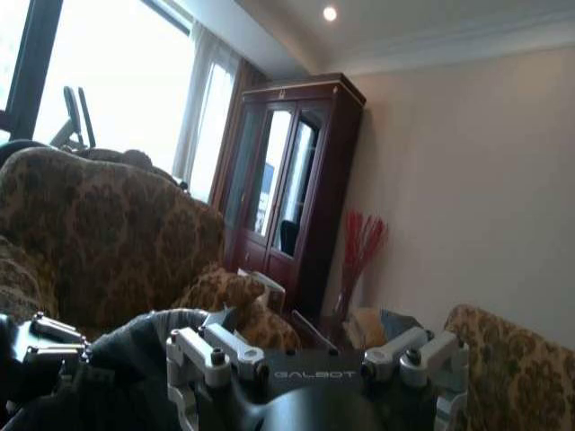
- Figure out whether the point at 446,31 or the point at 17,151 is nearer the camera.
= point at 17,151
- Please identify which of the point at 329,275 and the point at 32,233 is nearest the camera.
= point at 32,233
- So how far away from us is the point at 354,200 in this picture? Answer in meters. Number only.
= 2.81
